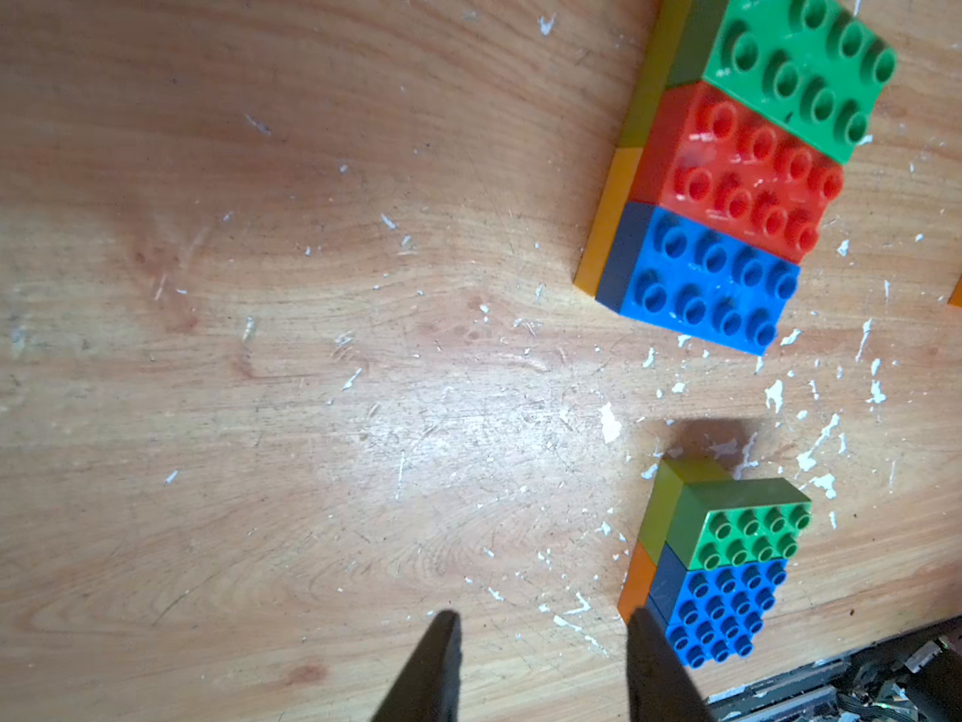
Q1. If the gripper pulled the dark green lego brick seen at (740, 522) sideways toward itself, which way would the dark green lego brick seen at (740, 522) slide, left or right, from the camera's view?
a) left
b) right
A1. a) left

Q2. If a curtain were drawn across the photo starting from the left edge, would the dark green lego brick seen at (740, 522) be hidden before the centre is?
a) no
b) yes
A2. a) no

